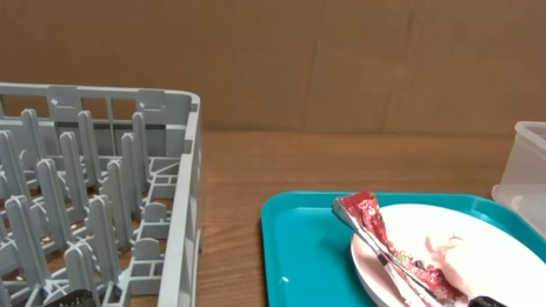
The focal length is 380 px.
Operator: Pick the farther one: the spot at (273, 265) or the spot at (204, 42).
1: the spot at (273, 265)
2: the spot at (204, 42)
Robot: 2
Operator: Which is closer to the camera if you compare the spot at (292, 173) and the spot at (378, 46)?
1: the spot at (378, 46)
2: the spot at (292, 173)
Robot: 2
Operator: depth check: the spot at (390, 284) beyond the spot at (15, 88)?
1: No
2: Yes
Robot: 1
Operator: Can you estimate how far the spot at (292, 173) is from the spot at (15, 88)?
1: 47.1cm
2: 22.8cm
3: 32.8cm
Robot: 3
